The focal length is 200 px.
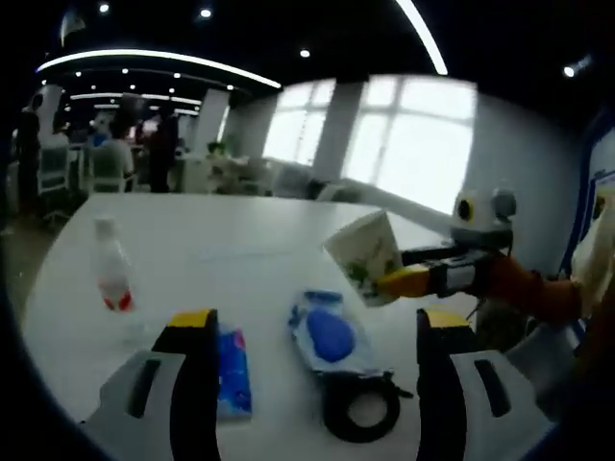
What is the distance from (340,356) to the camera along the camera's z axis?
0.24 metres

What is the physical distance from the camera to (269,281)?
41.9 cm

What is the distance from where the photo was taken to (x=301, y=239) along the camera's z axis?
2.280ft

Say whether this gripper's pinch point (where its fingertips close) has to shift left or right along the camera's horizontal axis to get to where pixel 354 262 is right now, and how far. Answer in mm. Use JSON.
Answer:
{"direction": "right", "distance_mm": 35}

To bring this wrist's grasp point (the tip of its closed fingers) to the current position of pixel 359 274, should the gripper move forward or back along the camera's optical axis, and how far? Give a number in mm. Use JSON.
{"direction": "forward", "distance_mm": 48}

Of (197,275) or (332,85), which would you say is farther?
(332,85)

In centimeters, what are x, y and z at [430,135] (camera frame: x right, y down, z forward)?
(139.3, -108.5, 201.3)

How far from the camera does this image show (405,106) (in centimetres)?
217.5

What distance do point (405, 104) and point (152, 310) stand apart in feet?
9.80

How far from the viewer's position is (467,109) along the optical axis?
1608mm

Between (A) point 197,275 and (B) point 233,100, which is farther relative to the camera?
(B) point 233,100

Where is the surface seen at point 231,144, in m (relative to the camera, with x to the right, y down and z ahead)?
(-2.525, -2.423, 5.395)

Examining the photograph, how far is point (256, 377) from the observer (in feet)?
0.65

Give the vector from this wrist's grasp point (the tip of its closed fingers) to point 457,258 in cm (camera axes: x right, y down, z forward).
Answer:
(14.5, -1.7, 4.3)

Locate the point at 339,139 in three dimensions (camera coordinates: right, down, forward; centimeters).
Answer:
(37.1, -132.8, 295.3)

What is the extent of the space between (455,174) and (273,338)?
2405 mm

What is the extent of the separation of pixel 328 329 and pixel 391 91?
303.3 centimetres

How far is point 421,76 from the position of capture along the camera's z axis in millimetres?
1922

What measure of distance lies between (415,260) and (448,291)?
0.261 ft

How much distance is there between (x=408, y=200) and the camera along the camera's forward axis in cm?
229.2

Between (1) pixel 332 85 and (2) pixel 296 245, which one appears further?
(1) pixel 332 85

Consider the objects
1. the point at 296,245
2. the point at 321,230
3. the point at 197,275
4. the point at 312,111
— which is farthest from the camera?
the point at 312,111

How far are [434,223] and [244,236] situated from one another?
2176 millimetres

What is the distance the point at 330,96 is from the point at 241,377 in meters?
3.76

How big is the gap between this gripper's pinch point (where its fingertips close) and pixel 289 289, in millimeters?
305

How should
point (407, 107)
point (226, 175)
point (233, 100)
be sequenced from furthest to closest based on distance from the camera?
point (233, 100), point (226, 175), point (407, 107)

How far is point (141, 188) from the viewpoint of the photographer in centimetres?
185.5
